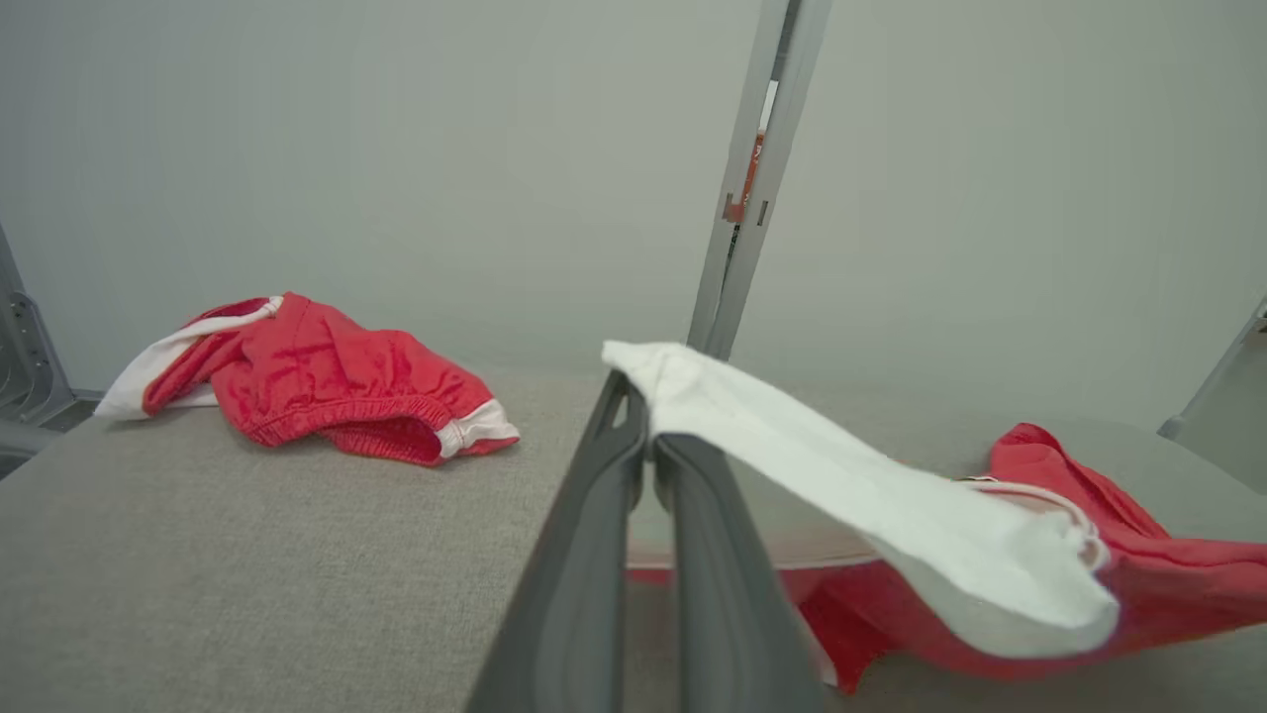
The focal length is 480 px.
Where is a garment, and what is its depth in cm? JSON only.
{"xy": [305, 372], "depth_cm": 31.1}
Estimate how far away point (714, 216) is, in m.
0.668
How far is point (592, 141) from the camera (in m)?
0.614
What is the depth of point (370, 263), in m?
0.666
